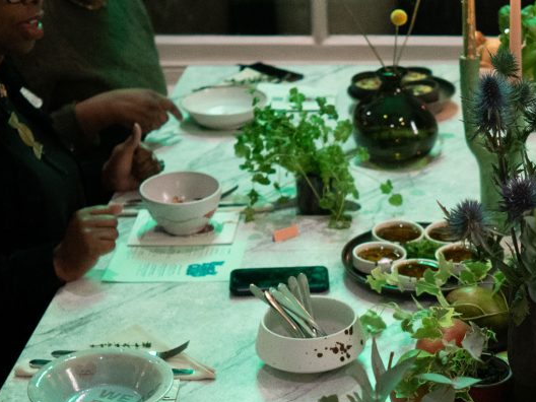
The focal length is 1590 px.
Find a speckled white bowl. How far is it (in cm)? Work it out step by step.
Pixel: (312, 348)
Edge pixels: (257, 349), (361, 331)
Size in pixels = √((361 − 257)² + (349 − 331)²) = 106 px
Real size ≈ 12.6 cm
Depth = focal length × real size / size in pixels = 1590 × 12.6 / 106 = 189.0 cm
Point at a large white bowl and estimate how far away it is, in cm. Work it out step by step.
Pixel: (102, 387)
Edge pixels: (28, 393), (172, 380)
Size in pixels = √((172 − 28)² + (393 − 380)²) = 145 px
Real size ≈ 16.7 cm
Depth = focal length × real size / size in pixels = 1590 × 16.7 / 145 = 183.1 cm
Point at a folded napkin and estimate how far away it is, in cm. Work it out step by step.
Pixel: (134, 342)
Edge pixels: (18, 362), (213, 371)
Size in pixels = √((213 − 18)² + (371 − 362)²) = 195 px
Real size ≈ 24.2 cm
Depth = focal length × real size / size in pixels = 1590 × 24.2 / 195 = 197.3 cm
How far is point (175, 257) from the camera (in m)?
2.196
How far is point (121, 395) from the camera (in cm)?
184.9
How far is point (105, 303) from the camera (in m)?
2.078
